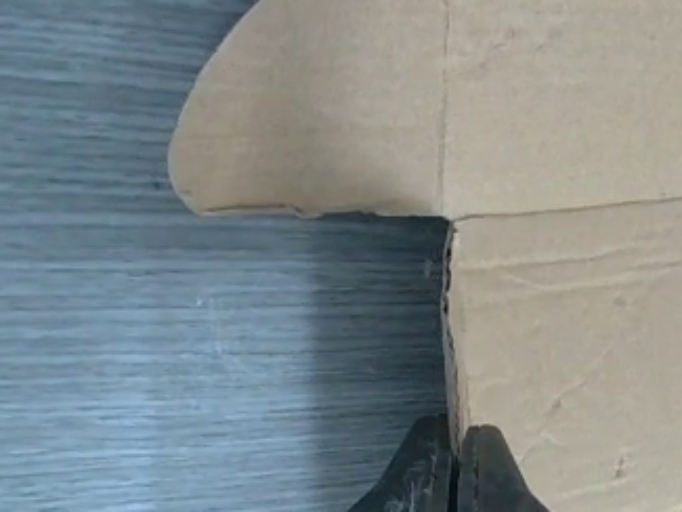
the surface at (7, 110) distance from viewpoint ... 16 centimetres
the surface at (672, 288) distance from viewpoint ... 20 centimetres
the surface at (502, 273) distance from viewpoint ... 18 centimetres
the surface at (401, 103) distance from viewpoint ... 17 centimetres
